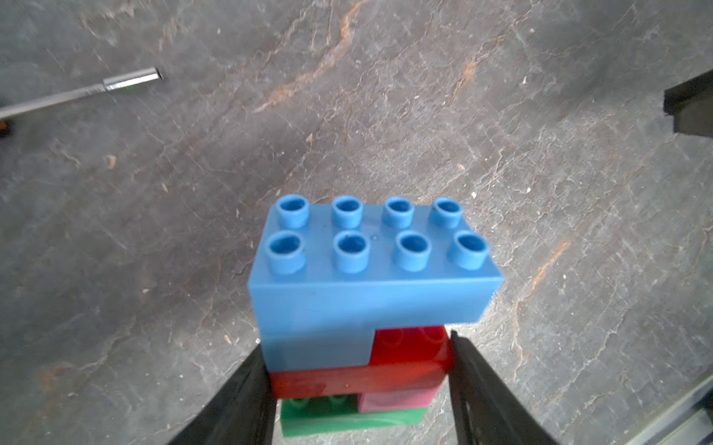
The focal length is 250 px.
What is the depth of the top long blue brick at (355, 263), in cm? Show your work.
Actual size ≈ 6.4 cm
Opposite edges: (252, 266), (491, 260)
Size in pixels = sqrt((491 - 252)^2 + (266 - 260)^2) = 239 px
Depth = focal length * actual size / size in pixels = 250 * 6.4 / 239 = 6.7 cm
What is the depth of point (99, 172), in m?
0.176
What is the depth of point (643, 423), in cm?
22.0
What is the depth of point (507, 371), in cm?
20.6
